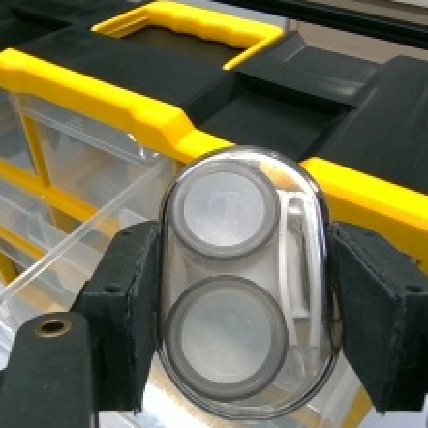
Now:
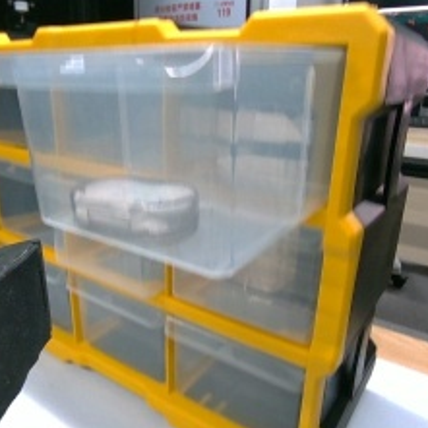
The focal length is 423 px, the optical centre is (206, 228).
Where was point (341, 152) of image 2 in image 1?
hidden
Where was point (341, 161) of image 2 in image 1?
hidden
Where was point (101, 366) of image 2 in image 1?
hidden
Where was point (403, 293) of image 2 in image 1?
hidden
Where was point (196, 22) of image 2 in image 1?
out of view
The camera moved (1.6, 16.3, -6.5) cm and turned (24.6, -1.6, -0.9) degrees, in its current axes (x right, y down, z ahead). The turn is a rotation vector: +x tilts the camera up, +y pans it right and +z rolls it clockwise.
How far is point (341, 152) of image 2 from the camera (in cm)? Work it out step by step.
Match in image 1: hidden, so can't triangulate
Estimated depth ≈ 21.3 cm
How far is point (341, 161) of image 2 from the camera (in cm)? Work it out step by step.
Match in image 1: hidden, so can't triangulate
Estimated depth ≈ 21.5 cm
